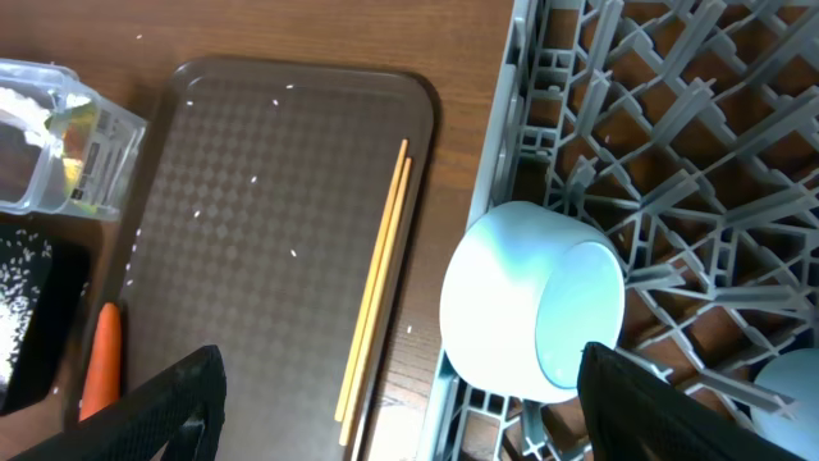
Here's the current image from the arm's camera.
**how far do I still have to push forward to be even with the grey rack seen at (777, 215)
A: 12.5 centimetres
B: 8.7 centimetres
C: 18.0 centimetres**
C

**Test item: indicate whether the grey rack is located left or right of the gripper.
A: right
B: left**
A

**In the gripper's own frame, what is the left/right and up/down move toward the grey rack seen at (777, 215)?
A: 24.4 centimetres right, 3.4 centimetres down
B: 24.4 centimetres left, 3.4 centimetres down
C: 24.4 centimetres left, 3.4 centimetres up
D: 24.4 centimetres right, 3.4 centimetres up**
A

